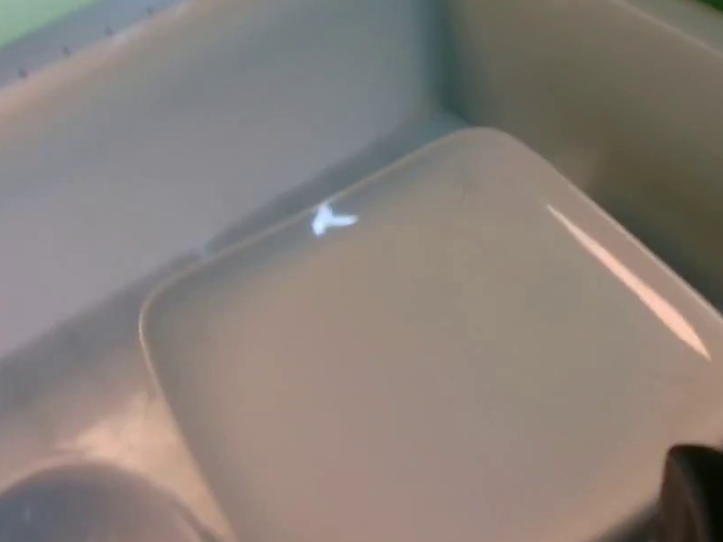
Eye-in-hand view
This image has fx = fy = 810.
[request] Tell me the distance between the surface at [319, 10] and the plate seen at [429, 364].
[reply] ~220 millimetres.
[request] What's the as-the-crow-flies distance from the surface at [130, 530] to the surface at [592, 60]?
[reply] ~302 millimetres.
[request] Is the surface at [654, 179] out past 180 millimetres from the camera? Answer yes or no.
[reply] Yes.
